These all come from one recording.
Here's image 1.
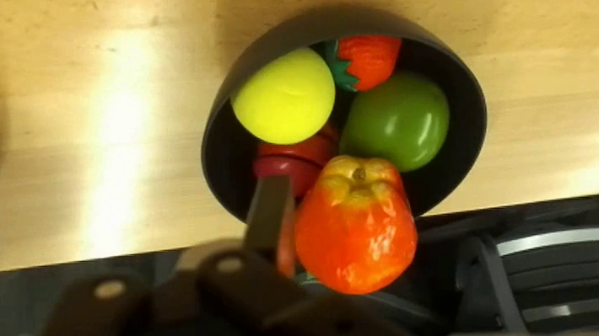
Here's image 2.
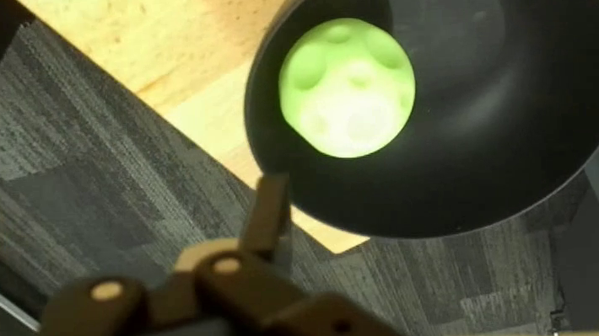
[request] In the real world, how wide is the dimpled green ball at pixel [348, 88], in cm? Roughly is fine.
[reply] 6
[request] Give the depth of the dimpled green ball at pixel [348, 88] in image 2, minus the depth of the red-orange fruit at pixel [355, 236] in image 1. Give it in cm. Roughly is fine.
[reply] -8
